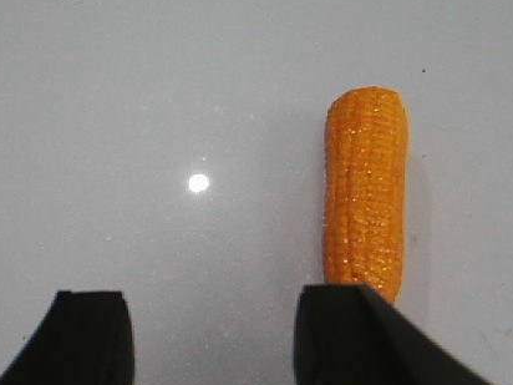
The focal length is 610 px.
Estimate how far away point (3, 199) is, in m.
0.399
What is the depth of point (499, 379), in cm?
28.8
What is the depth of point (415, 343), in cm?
9.2
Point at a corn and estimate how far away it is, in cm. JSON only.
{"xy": [367, 120], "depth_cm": 32.5}
